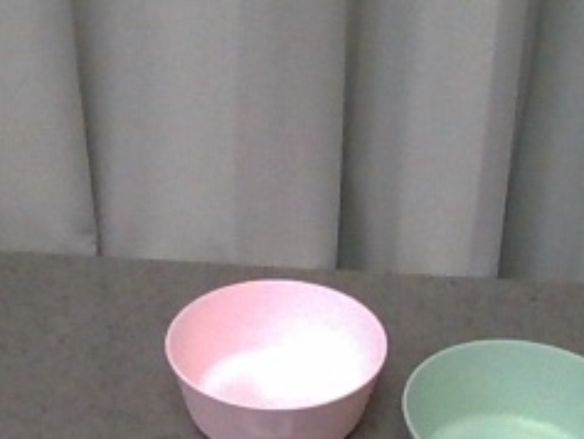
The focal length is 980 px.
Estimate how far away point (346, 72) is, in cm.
64.6
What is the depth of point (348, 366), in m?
0.560
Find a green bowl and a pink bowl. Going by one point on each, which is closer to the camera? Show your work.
Green bowl: at (531, 435), depth ≈ 52.8 cm
Pink bowl: at (274, 361), depth ≈ 58.6 cm
Comparison: 52.8 < 58.6
Closer: green bowl
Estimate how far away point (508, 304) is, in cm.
65.2
